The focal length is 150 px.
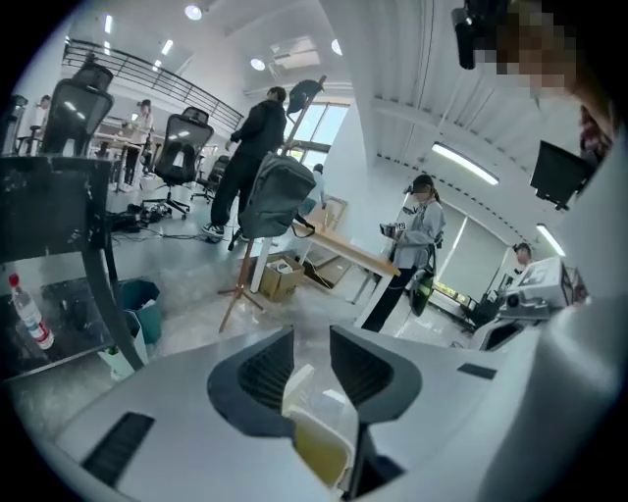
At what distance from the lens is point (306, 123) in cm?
412.2

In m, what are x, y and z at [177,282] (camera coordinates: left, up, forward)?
(0.852, -0.194, 0.731)

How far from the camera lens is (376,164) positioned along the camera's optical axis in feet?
10.97

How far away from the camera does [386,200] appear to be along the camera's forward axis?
3411 millimetres

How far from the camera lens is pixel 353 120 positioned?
330.1cm

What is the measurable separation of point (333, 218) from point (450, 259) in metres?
3.34

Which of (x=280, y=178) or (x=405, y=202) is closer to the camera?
(x=280, y=178)

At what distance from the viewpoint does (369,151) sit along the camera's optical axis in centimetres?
287.5

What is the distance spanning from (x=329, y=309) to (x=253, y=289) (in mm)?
824

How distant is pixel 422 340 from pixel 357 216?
3.07 metres

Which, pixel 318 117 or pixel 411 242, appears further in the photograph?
pixel 318 117

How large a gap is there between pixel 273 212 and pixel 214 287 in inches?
32.74

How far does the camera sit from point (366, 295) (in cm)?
226.0

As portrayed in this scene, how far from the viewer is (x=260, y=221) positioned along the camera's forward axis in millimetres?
684

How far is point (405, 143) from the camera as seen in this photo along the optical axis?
2.25m

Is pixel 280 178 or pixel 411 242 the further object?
pixel 411 242

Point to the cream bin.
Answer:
(323, 440)

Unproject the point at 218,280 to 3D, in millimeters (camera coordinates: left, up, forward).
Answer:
(753, -230, 1059)
